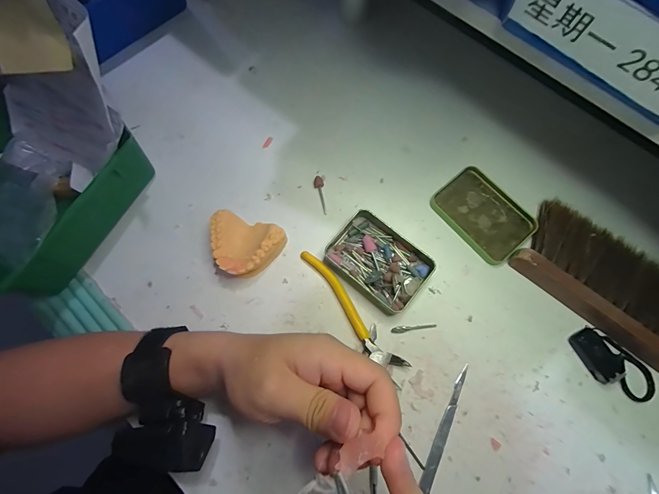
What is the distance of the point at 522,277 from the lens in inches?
12.27

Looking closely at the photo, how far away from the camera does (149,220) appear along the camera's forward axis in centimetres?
32.7

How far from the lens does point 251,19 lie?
416mm

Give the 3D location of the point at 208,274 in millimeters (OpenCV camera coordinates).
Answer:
(-125, 28, 313)

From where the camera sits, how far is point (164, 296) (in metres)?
0.31

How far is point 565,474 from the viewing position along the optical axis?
26.5 cm

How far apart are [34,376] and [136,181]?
7.55 inches

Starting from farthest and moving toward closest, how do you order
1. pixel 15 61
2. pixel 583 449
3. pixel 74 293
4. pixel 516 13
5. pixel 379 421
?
pixel 74 293
pixel 583 449
pixel 15 61
pixel 516 13
pixel 379 421

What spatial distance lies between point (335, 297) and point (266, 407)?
0.472 feet

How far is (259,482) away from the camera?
26.4 centimetres

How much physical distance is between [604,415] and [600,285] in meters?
0.12

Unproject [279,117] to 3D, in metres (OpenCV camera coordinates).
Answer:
(-0.060, -0.156, 0.365)

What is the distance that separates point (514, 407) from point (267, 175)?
13.34 inches

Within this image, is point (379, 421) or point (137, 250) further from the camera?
point (137, 250)

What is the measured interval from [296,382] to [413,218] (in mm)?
213

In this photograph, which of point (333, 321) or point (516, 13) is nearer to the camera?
point (516, 13)

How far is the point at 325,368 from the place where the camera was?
0.612ft

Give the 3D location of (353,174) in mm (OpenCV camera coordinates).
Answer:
(28, -82, 345)

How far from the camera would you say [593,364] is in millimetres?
282

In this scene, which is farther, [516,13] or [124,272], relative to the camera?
[124,272]

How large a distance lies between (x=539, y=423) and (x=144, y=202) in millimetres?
451

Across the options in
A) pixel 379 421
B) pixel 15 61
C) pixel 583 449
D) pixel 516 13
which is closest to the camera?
pixel 379 421

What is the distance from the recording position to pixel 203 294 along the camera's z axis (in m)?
0.31
